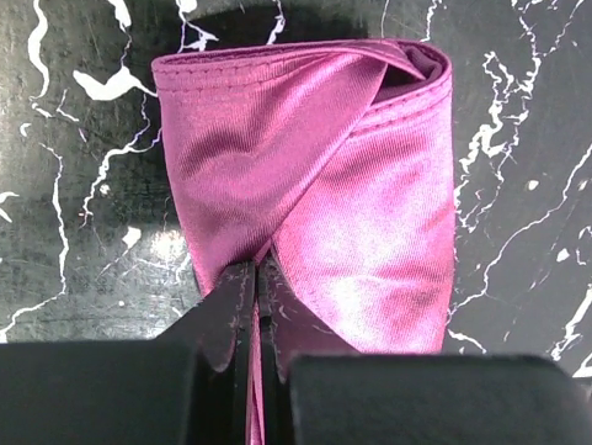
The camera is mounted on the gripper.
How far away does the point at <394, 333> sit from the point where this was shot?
0.166 m
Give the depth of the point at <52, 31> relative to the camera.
0.115 m
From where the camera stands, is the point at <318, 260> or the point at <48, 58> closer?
the point at <48, 58>
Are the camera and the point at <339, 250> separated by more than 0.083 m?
yep
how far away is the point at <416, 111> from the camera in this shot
0.133 m
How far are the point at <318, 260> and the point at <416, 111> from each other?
0.051 m
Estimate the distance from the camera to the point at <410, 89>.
0.130 m
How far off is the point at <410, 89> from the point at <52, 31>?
0.094 m
